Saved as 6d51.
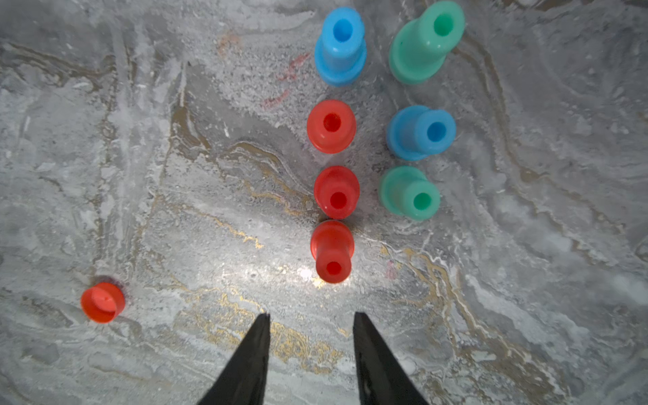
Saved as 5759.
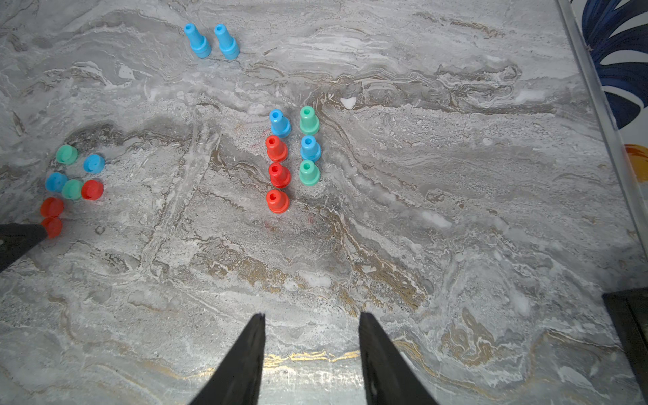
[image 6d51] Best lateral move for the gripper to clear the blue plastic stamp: left.
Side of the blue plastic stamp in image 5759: left.
